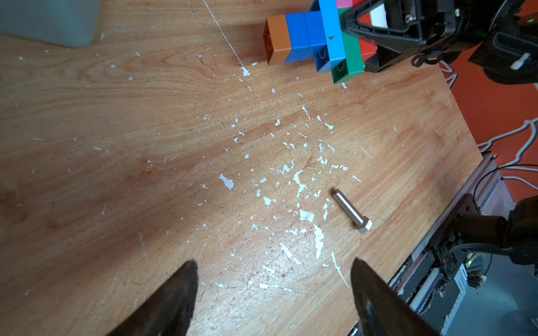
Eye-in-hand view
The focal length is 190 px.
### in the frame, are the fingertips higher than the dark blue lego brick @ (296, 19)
No.

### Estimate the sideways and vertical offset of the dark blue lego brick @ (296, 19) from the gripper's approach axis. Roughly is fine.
In the tool frame, pointing the fingers straight at the dark blue lego brick @ (296, 19) calls for a shift of 3 cm to the right and 13 cm up.

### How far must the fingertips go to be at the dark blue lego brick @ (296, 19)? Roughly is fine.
The dark blue lego brick @ (296, 19) sits 23 cm from the gripper's fingertips.

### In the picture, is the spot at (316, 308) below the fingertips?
Yes.

